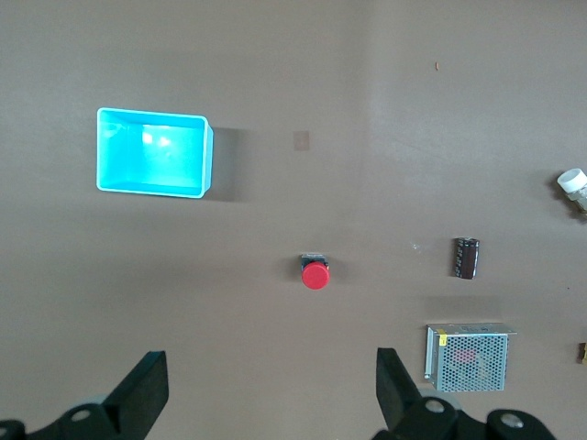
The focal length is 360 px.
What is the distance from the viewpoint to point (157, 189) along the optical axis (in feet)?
1.661

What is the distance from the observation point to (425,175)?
1.810ft

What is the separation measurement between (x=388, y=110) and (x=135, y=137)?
0.385 m

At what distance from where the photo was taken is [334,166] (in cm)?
54.7

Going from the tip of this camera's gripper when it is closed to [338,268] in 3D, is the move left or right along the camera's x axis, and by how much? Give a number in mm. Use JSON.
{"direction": "right", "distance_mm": 78}

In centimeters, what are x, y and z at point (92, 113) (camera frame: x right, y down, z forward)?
(-30.6, -16.6, 52.8)

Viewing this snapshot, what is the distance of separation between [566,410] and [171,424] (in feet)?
2.239

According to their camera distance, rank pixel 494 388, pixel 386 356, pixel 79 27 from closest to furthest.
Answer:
pixel 386 356, pixel 79 27, pixel 494 388

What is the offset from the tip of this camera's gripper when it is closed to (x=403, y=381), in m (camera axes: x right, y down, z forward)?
(0.047, -0.008, -0.044)

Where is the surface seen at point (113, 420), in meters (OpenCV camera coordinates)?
(-0.056, 0.060, 0.108)

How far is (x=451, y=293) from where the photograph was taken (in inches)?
22.82

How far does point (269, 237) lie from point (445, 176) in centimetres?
29.1

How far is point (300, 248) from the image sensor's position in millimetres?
564

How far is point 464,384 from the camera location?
56.3 cm

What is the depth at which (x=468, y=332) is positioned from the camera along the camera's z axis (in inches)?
21.93

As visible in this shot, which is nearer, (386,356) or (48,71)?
(386,356)

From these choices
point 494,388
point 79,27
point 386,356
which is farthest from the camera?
point 494,388

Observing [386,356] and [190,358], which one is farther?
[190,358]

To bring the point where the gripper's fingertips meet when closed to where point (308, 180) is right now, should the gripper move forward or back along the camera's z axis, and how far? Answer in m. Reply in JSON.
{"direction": "forward", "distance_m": 0.385}

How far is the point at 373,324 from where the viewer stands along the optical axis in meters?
0.584

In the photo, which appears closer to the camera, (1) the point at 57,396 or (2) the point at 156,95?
(2) the point at 156,95

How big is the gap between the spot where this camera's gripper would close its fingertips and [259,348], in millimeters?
449

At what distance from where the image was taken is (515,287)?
22.86 inches

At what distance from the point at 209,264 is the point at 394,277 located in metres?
0.298

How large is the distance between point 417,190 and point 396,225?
0.207 ft

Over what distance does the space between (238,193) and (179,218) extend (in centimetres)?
10.1

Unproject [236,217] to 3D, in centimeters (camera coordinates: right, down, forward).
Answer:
(-9.4, -1.0, 55.5)
